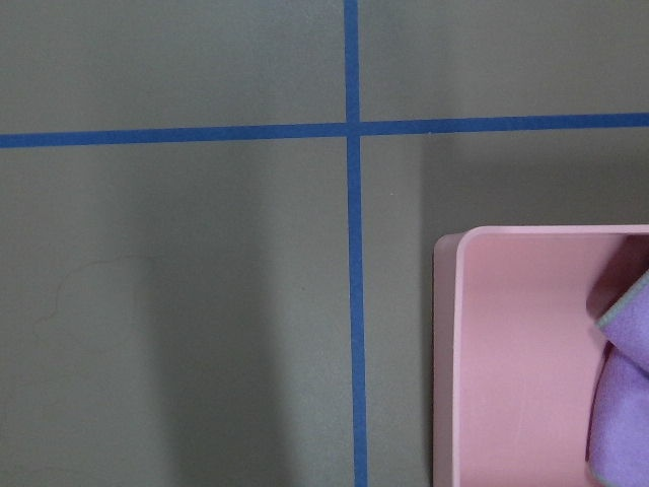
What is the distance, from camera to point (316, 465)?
36.1 centimetres

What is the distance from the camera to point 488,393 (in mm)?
351

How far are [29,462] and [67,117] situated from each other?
0.269 meters

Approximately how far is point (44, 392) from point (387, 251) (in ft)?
0.939

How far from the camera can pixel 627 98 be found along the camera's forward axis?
1.114 feet

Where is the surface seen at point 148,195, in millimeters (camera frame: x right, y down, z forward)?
(-133, -35, 351)

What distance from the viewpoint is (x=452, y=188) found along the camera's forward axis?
34.6cm

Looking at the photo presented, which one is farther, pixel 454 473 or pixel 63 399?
pixel 63 399

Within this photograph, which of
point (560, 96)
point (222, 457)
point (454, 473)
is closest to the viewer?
point (454, 473)

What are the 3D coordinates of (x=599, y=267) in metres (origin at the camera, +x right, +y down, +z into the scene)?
(0.202, 0.019, 0.345)

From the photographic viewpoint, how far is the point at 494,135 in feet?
1.126

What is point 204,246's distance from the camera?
0.353 metres

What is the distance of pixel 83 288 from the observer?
0.356 metres

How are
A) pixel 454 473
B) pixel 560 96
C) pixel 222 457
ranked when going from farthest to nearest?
pixel 222 457 → pixel 560 96 → pixel 454 473

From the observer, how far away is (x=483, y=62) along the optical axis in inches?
13.39

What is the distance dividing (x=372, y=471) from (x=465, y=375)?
0.103 m

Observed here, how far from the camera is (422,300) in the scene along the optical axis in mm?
352

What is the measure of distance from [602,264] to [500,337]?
9.2 centimetres

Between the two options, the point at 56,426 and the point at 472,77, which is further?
the point at 56,426

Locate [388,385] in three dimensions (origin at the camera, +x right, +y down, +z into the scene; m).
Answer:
(0.048, 0.109, 0.356)

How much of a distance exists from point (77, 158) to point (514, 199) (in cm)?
32.6

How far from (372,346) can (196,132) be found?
207 millimetres

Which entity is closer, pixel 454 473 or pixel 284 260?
pixel 454 473
